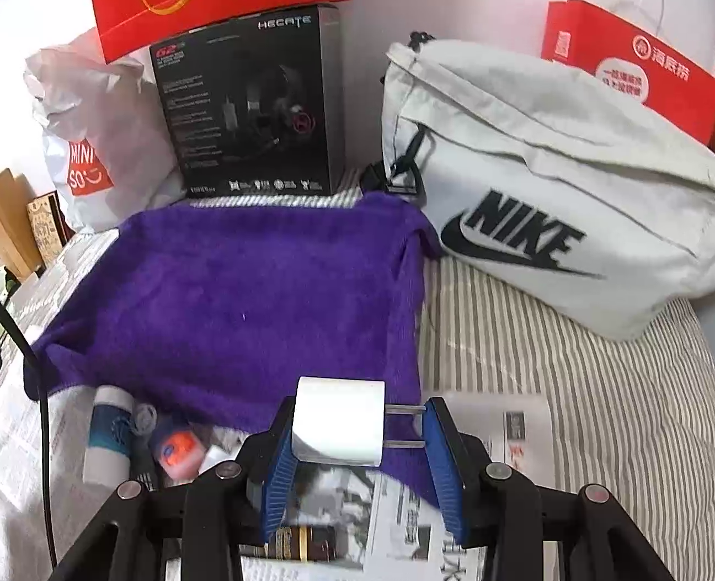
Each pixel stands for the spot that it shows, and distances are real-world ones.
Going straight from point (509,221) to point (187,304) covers 28.3 cm.
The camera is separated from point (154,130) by 34.5 cm.
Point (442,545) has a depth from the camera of 14.8 cm.
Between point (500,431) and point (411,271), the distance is 13.5 cm.
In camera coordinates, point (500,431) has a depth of 19.0 cm.
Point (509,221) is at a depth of 24.0 cm.
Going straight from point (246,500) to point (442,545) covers 14.7 cm.
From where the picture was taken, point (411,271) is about 25.8 cm away.
